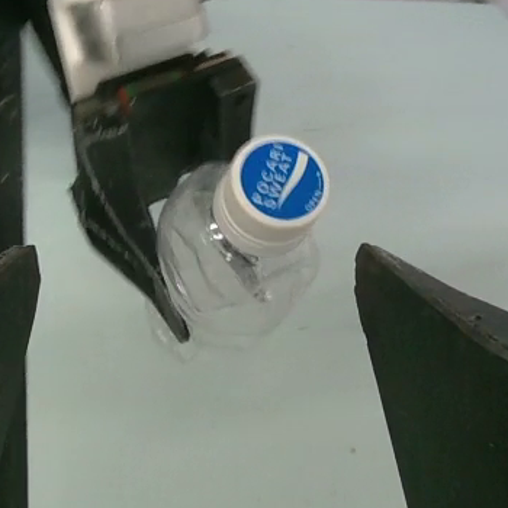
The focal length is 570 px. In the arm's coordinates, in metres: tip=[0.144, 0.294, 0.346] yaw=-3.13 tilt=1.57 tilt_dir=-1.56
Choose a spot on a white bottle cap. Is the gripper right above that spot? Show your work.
White bottle cap: at (272, 195)
Going straight down, the gripper lands at: (119, 499)
Gap right in the picture ~ 0.021 m
Gap up in the picture ~ 0.019 m
Picture right, in the arm's axes = (cos(yaw), sin(yaw)) = (cos(-3.13), sin(-3.13)) = (-1.000, -0.012)
Picture up, in the arm's axes = (-sin(yaw), cos(yaw)) = (0.012, -1.000)
Move = gap right * picture right + gap up * picture up = 0.021 * (-1.000, -0.012) + 0.019 * (0.012, -1.000) = (-0.021, -0.019) m
Target = tip + move = (0.144, 0.294) + (-0.021, -0.019) = (0.123, 0.275) m
Length of the move = sqrt((-0.021)**2 + (-0.019)**2) = 0.028 m
Lined up (within 0.02 m)? 0.028 >= 0.02, so no
